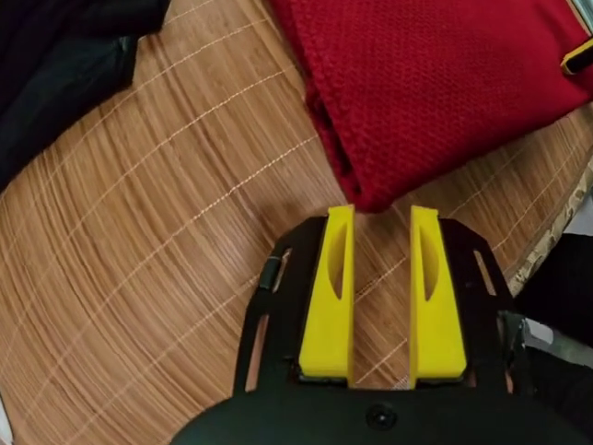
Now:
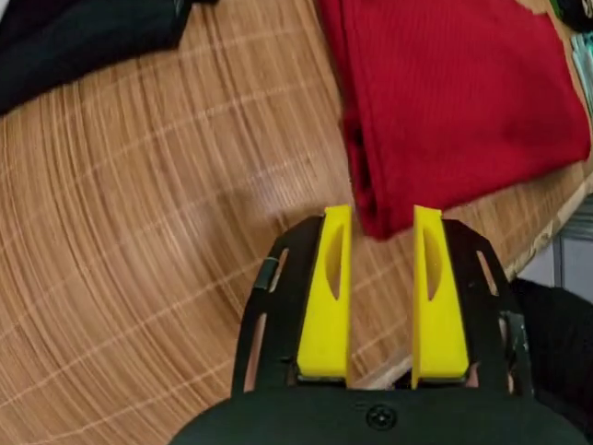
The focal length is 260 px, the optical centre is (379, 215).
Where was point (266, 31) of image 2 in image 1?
[213, 39]
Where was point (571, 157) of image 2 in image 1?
[590, 95]
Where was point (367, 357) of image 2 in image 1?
[393, 363]
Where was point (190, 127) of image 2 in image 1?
[156, 158]
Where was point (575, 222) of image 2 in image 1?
out of view
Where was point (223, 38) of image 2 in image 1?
[172, 60]
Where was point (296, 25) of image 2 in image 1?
[242, 24]
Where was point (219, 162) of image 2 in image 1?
[189, 185]
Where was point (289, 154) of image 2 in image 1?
[257, 157]
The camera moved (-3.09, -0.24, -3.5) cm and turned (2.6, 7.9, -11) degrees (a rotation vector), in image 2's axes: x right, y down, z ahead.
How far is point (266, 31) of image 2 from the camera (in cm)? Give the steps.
Match in image 1: (213, 39)
Lens distortion: too large to triangulate
Depth: about 18.9 cm
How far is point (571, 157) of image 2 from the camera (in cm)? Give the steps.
Match in image 1: (590, 95)
Lens distortion: too large to triangulate
Depth: about 42.9 cm
